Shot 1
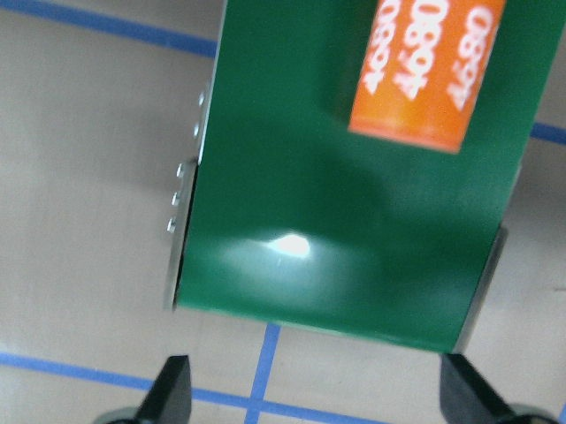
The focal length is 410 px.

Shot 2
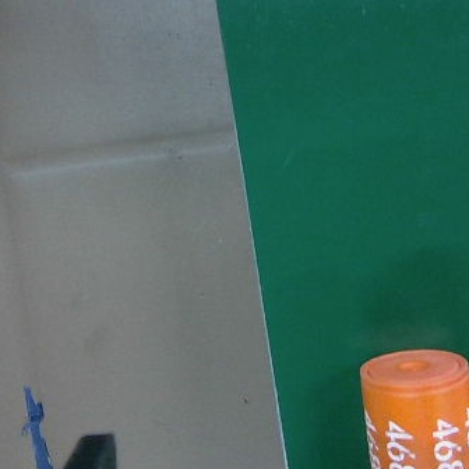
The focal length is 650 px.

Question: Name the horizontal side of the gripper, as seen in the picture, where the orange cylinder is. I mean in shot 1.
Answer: Right.

